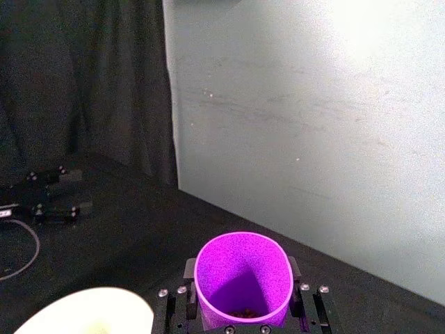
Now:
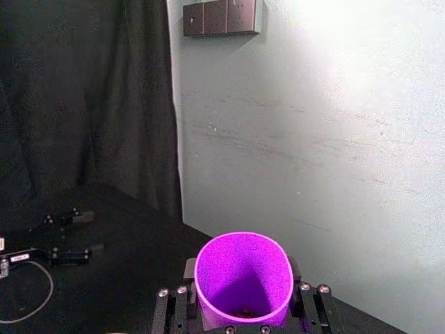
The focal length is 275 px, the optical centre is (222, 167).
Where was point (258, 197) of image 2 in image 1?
[255, 166]
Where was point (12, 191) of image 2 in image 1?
out of view
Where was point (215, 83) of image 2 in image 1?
[210, 45]
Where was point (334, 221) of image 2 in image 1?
[333, 188]
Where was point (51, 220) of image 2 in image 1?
[34, 177]
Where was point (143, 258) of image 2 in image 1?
[135, 221]
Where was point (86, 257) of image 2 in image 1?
[73, 214]
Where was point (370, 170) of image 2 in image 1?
[372, 133]
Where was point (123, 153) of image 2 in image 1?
[115, 121]
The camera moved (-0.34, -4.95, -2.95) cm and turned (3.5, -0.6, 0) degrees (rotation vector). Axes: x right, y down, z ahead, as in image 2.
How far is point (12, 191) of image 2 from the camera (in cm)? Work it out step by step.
Same point in image 1: out of view, so can't triangulate
Depth by eye: about 77.0 cm
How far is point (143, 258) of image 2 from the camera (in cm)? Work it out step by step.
Same point in image 1: (135, 221)
Lens distortion: small
Without the rotation = (135, 221) rotated by (-3.5, 0.6, 0) degrees = (137, 238)
Shift in y = 238 - 258 = -20 px
Pixels from centre = 238 - 167 = 71 px
Depth = (focal length * move down - pixels from centre * move ahead) / shift = (275 * (-4.95) - 71 * (-2.95)) / (-20) = (-1361.25 - (-209.45)) / (-20) = -1151.8 / (-20) = 57.6 cm
